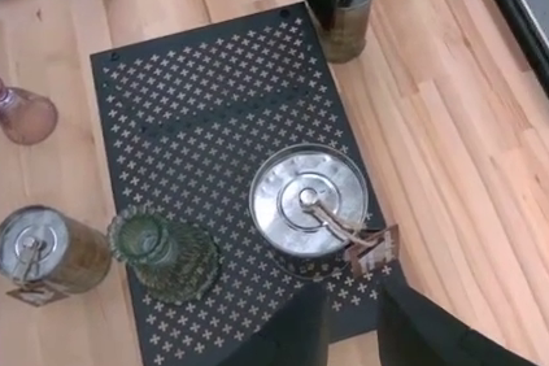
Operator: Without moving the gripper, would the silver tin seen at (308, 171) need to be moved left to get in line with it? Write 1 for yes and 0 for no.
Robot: 0
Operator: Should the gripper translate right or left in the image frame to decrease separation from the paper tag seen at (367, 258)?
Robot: right
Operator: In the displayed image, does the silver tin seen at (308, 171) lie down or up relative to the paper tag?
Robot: up
